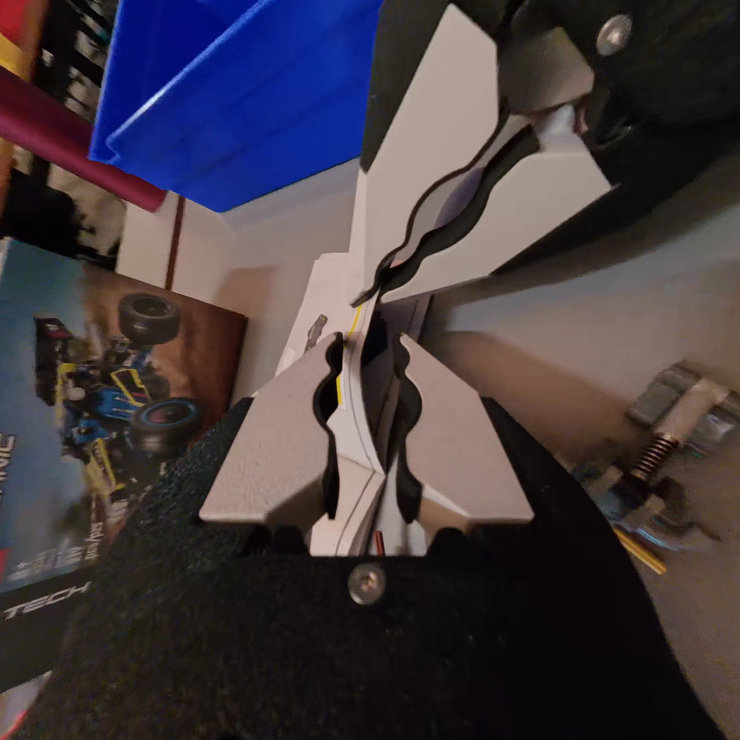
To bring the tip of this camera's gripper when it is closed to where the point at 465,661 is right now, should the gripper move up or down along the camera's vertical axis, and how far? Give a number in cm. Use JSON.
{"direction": "down", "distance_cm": 5.4}

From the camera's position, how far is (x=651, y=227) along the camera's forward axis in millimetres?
135

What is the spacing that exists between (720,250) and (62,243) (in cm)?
210.3

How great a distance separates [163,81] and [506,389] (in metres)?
0.396

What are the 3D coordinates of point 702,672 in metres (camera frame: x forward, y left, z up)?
(0.109, -0.117, -0.107)

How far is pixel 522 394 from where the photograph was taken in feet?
0.503

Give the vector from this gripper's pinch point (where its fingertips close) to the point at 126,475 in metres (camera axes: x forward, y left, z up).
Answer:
(0.061, 0.167, -0.087)

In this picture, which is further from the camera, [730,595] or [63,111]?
[63,111]

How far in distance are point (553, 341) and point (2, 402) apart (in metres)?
0.283

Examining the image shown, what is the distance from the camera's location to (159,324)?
0.217 metres

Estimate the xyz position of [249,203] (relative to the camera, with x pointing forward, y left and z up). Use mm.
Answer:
(302, 117, 162)

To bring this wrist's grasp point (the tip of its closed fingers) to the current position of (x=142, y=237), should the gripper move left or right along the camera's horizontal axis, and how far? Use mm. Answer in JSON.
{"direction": "left", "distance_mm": 314}

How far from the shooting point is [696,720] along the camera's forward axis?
0.133 ft

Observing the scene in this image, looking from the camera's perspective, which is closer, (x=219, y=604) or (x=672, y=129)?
(x=219, y=604)

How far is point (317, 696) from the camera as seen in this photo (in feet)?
0.129

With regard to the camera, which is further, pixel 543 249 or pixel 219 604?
pixel 543 249

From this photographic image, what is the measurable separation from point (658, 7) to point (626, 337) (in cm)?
10.8

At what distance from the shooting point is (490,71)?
0.075m

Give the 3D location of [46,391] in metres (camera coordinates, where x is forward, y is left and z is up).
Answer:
(0.176, 0.183, -0.012)

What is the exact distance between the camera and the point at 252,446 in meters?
0.079

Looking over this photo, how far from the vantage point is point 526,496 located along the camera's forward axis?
0.221ft

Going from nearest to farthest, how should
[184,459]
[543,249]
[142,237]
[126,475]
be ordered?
[184,459], [543,249], [126,475], [142,237]

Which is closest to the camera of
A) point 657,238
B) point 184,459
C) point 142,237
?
point 184,459

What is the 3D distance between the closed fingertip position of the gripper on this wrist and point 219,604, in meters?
0.119

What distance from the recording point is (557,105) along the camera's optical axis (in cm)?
9.4

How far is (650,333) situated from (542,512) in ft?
0.376

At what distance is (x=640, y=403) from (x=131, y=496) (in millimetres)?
297
